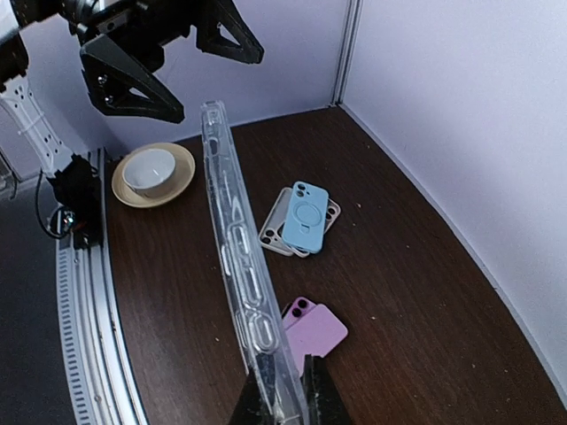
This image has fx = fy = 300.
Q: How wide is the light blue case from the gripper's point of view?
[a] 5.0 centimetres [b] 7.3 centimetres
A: b
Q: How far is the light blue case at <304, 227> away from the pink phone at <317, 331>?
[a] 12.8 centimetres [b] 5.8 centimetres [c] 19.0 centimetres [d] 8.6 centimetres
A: c
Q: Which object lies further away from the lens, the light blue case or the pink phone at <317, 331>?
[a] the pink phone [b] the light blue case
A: b
